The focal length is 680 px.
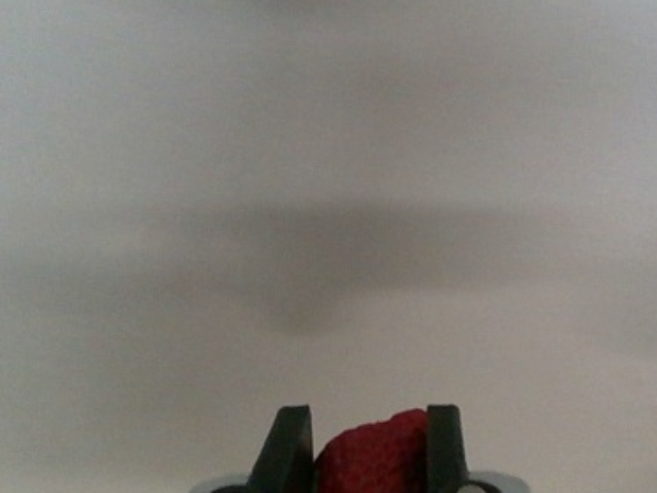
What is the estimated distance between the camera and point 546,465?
280 millimetres

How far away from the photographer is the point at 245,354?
288mm

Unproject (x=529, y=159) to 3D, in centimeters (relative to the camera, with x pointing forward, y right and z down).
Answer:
(21.7, 6.6, -2.9)

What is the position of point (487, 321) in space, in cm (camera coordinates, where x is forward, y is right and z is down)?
(25.3, 6.0, 2.8)

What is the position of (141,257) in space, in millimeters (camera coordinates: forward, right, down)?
(276, -71, 4)

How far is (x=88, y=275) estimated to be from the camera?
0.941 ft

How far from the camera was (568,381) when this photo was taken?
257mm

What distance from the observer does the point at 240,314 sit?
10.96 inches

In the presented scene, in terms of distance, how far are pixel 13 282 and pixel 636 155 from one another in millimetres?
248

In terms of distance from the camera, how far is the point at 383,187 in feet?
0.773

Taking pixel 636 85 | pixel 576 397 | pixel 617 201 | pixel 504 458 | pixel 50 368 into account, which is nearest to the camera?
pixel 636 85

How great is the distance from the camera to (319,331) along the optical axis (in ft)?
0.896

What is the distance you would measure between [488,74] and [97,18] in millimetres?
131

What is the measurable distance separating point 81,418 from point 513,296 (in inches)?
8.05

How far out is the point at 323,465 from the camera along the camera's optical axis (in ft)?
0.514

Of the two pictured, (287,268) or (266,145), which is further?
(287,268)

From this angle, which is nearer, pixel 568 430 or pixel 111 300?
pixel 568 430

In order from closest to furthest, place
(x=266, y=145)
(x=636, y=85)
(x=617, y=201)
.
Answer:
(x=636, y=85)
(x=617, y=201)
(x=266, y=145)

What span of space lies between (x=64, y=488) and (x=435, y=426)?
0.872 ft

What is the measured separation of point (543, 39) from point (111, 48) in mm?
143

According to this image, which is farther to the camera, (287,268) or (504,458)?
(504,458)

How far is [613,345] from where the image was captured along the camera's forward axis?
0.244 meters

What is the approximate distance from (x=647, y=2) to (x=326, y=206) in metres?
0.125
